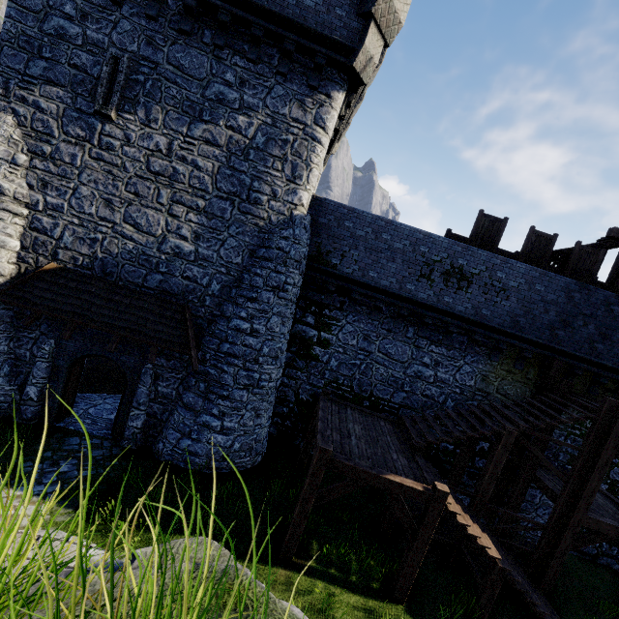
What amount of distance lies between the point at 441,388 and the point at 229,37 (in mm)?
14231

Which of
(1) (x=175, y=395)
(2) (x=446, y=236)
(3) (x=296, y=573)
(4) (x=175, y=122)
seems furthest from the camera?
(2) (x=446, y=236)

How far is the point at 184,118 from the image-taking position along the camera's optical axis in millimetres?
9562

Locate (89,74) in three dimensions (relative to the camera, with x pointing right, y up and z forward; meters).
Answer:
(-6.50, 6.93, 9.14)

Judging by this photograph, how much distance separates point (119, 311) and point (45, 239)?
3.23 metres

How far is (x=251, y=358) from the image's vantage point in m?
10.0

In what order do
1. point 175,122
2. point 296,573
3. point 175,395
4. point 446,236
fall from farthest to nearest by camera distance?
point 446,236, point 175,395, point 175,122, point 296,573

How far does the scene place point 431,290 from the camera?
38.7 feet

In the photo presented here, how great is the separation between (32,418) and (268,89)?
1309cm

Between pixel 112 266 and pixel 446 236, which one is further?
pixel 446 236

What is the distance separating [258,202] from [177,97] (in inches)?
153

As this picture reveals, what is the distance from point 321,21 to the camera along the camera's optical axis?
9.14m

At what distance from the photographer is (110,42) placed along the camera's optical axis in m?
9.08

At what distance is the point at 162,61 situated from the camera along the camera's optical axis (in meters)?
9.29

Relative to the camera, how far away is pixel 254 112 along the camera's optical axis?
32.0 feet

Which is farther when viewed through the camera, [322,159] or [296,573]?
[322,159]

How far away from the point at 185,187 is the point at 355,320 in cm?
776

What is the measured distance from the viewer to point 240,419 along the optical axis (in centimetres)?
1025

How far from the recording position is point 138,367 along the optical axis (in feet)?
34.5

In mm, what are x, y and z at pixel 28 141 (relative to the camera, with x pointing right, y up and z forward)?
(-8376, 5003, 9227)

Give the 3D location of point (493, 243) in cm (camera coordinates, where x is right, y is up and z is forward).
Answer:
(742, 267, 1247)

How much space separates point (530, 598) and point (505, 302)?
869 centimetres

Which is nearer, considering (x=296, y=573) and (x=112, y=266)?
(x=296, y=573)
